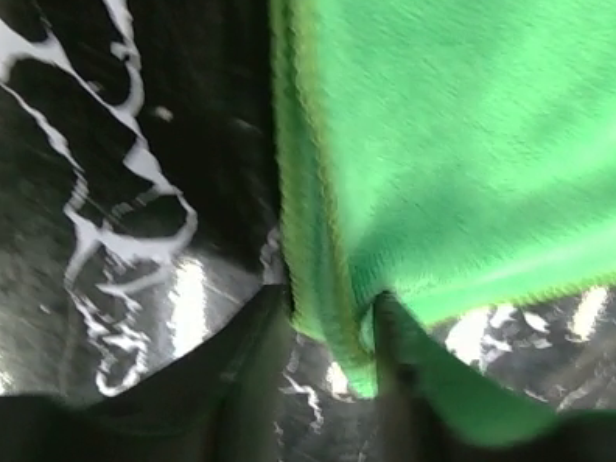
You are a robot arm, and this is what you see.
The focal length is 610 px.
The lateral correction needed for the green towel at <553, 58> is to the right.
The forward offset of the green towel at <553, 58> from the gripper's fingertips along the approach axis is 4.0cm.
